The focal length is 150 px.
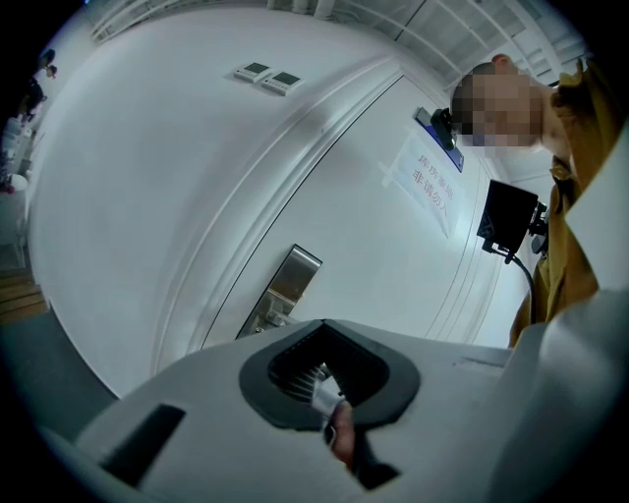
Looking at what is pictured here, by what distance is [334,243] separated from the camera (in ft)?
1.021

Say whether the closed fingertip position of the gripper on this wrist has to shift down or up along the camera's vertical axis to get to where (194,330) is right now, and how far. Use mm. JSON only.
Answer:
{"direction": "down", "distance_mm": 124}

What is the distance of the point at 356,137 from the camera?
0.315 metres

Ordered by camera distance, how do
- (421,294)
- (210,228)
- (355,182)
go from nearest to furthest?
(210,228) → (355,182) → (421,294)

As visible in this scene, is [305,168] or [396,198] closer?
[305,168]

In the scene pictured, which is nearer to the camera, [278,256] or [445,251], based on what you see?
[278,256]

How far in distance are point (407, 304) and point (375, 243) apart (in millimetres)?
203

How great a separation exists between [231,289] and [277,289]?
9.5cm

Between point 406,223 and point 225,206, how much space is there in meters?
0.421

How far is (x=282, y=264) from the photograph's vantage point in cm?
28.8

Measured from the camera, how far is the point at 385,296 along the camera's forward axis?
1.128ft

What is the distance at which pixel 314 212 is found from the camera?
0.300m

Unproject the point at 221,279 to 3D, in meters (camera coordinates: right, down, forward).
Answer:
(-0.188, 0.058, 0.262)

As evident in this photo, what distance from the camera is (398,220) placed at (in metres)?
0.344

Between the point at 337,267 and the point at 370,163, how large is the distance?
0.267 metres

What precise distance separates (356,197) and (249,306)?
0.328 meters

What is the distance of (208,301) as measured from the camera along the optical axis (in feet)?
0.842

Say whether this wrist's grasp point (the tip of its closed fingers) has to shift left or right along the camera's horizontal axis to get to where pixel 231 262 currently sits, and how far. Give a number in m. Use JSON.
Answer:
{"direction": "left", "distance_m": 0.174}

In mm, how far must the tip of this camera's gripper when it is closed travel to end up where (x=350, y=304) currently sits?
235

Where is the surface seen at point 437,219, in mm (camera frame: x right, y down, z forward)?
(372, -95, 377)

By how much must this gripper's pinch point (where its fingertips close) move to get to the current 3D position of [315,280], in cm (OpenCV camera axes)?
(-1.0, 0.9, 19.5)

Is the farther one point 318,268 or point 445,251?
point 445,251

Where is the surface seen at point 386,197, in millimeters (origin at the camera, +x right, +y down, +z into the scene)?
(172, -130, 335)

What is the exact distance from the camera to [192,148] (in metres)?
0.235

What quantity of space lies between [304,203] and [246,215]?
11.7 centimetres

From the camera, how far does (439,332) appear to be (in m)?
0.406

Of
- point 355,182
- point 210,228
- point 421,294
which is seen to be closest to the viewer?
point 210,228
